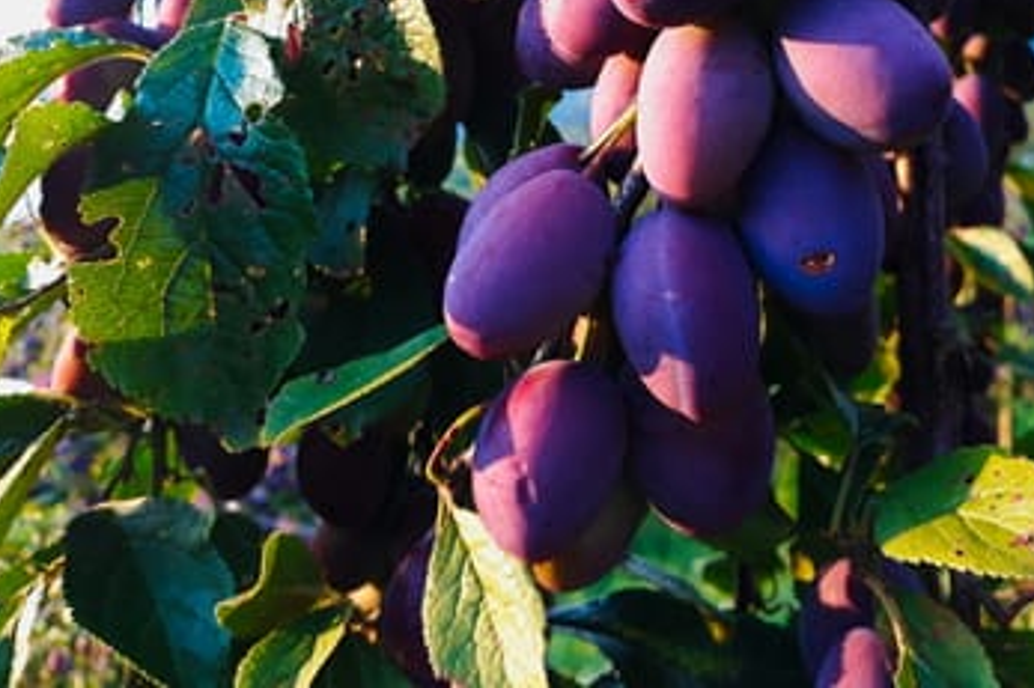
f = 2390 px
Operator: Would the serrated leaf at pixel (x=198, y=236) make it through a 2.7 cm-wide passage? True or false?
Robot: False.
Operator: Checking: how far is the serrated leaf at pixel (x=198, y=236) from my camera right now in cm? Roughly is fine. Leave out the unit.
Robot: 49
